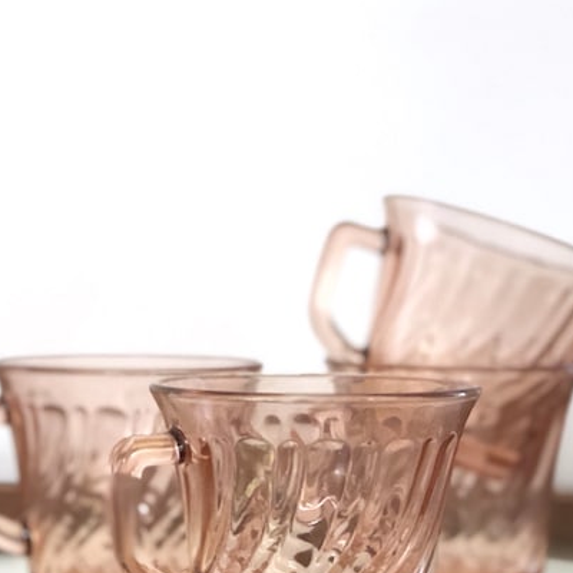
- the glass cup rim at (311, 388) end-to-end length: 87 mm
